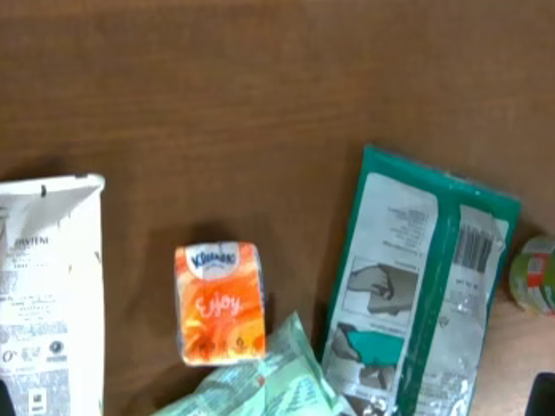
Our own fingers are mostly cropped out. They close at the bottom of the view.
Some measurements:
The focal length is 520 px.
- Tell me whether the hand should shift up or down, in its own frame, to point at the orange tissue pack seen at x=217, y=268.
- down
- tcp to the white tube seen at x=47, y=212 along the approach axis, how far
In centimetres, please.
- 20.9 centimetres
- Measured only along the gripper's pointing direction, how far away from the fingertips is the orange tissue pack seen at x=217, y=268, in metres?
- 0.217 metres
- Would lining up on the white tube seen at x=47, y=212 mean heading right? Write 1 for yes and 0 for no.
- 0
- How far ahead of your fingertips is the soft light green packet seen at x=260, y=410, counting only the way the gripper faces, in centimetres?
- 17.4 centimetres
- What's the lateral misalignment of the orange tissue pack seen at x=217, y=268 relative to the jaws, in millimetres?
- 36 millimetres left
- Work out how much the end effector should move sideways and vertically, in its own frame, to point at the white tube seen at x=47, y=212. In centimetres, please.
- 13.6 centimetres left, 5.9 centimetres down
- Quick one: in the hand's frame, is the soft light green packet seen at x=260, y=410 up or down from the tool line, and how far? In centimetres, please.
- 18.1 centimetres down
